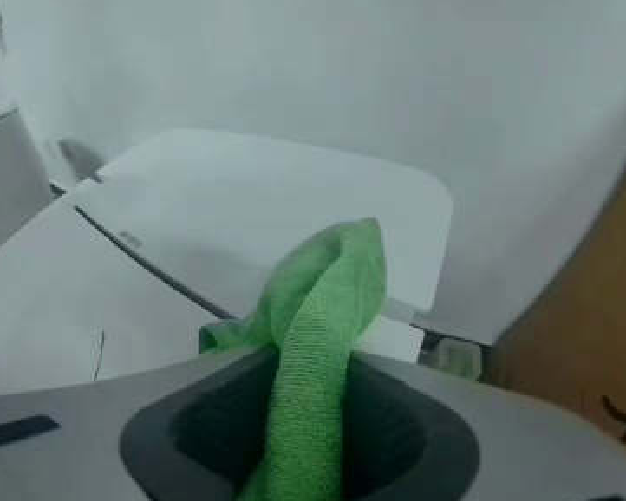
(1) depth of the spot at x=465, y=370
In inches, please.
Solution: 20.5 inches
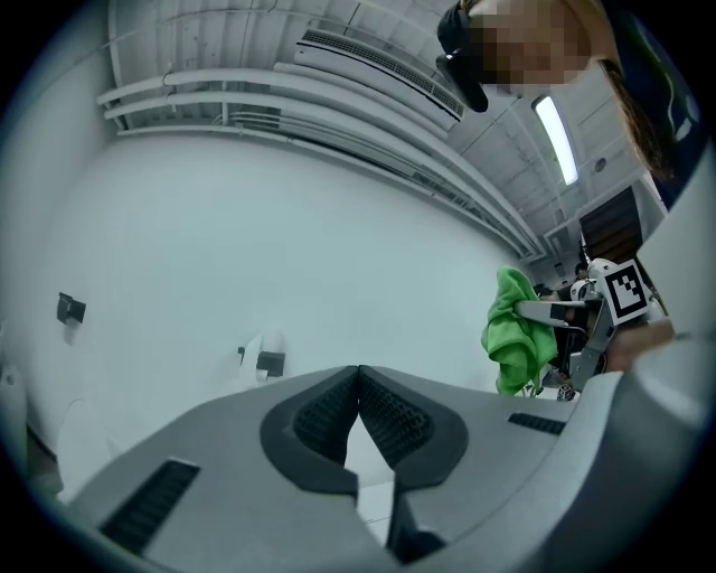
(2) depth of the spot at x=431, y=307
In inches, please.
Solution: 42.5 inches
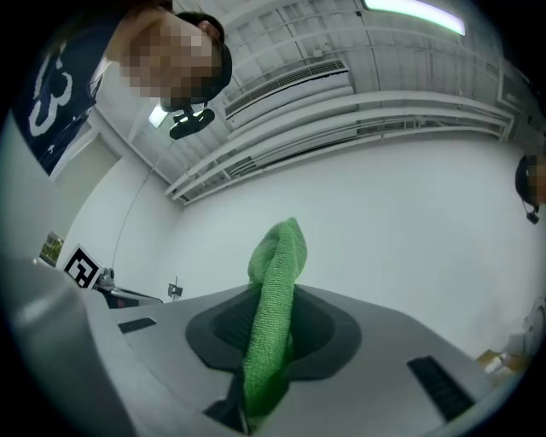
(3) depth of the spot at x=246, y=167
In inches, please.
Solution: 68.0 inches
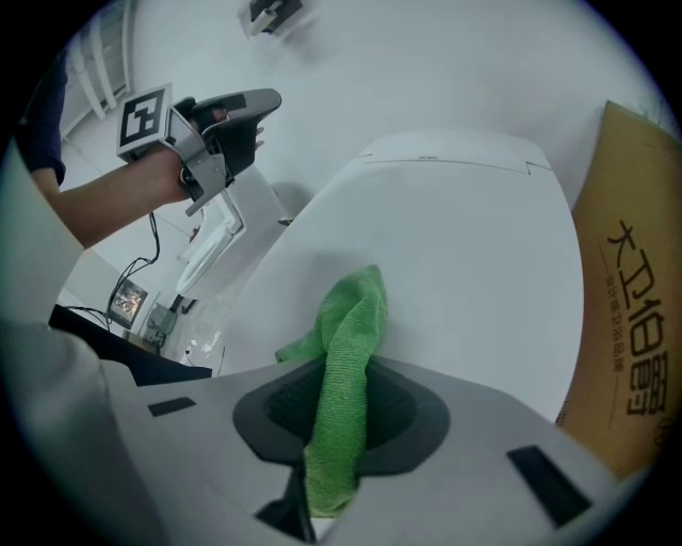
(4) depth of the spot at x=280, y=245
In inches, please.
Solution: 10.4 inches
